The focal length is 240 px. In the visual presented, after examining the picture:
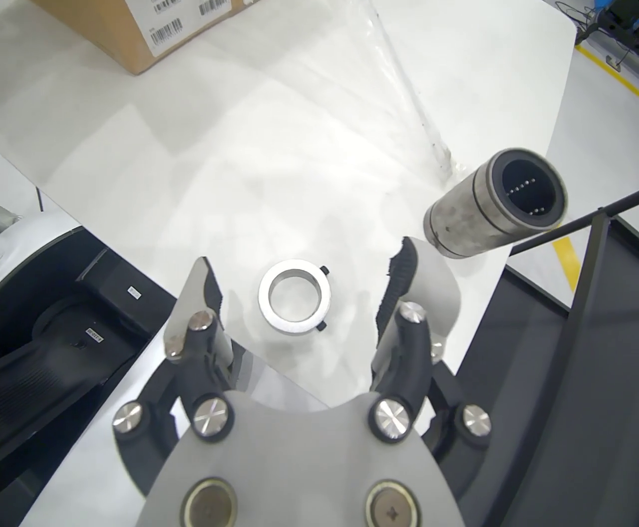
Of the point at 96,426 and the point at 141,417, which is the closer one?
the point at 141,417

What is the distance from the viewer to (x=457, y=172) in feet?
0.666

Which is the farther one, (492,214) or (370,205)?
(370,205)

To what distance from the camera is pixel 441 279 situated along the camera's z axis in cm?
8.4

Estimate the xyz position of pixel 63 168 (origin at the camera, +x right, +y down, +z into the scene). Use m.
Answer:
(-0.211, -0.075, 0.190)

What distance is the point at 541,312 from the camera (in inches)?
29.31

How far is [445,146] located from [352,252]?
0.130m

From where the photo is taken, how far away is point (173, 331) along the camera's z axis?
0.089 meters

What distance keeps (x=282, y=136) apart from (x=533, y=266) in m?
1.080

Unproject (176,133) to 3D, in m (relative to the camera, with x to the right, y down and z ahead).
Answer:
(-0.116, -0.106, 0.202)

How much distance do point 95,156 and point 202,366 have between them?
0.745ft

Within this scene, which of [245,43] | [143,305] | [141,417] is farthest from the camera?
[143,305]

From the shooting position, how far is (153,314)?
0.519 m

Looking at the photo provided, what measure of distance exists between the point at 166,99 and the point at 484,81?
317 mm

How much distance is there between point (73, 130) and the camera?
20.0 centimetres

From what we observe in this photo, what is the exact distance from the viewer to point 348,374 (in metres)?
0.162

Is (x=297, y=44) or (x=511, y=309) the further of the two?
(x=511, y=309)

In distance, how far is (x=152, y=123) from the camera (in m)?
0.204

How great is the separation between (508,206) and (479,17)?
317 millimetres

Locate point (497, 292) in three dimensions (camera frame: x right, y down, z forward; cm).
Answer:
(61.8, 12.0, 75.9)

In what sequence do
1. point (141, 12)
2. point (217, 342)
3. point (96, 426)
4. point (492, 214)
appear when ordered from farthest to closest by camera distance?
point (96, 426) > point (141, 12) > point (492, 214) > point (217, 342)

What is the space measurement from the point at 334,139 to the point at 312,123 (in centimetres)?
2.5

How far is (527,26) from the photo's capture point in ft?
0.847
